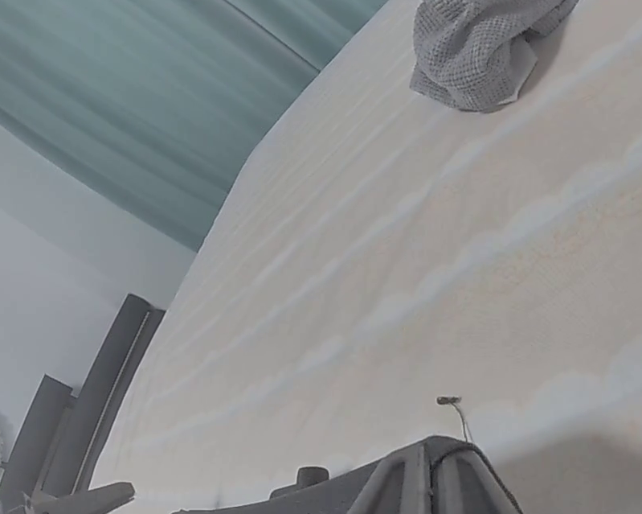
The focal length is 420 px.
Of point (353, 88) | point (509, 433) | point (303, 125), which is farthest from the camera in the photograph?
point (303, 125)

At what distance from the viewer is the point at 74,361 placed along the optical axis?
2.312 m

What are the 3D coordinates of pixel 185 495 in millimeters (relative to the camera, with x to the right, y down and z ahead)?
(-126, 206, 342)

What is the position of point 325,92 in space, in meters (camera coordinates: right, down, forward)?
(0.002, -0.367, 0.905)

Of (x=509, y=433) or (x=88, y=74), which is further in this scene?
(x=88, y=74)

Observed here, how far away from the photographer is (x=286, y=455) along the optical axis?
0.229 metres

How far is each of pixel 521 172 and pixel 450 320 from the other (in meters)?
0.077

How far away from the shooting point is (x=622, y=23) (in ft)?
0.520

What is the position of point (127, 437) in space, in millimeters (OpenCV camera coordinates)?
(-372, 333, 742)

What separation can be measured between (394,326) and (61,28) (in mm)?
2211

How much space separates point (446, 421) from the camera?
143mm

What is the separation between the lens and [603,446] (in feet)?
0.290

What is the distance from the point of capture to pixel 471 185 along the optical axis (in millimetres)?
206

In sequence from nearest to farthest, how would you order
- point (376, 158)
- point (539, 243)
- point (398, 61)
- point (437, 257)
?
point (539, 243)
point (437, 257)
point (376, 158)
point (398, 61)

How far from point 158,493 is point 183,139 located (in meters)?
1.888

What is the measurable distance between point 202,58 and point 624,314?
186.9 centimetres

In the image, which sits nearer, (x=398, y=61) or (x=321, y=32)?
(x=398, y=61)

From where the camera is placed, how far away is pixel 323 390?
0.230 metres

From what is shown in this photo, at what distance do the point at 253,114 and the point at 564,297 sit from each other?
6.097 ft

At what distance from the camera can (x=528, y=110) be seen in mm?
195

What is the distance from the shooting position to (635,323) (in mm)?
96

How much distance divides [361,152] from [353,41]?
86.8cm

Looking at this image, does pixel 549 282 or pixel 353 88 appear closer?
pixel 549 282
